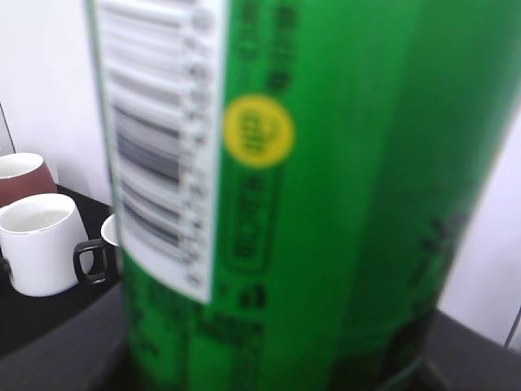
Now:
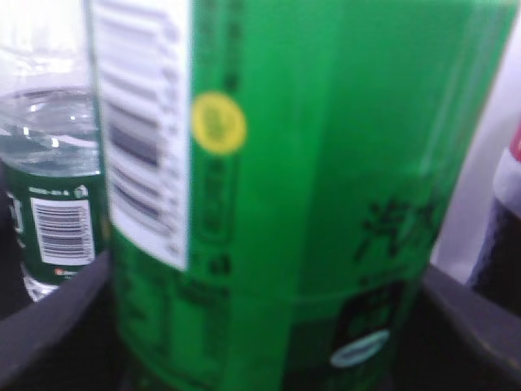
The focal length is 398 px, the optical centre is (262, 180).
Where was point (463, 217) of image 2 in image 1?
out of view
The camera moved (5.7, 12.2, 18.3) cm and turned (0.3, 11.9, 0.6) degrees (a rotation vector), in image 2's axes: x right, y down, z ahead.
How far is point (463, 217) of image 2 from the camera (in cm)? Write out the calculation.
Same point in image 1: out of view, so can't triangulate
Depth by eye ≈ 21.1 cm
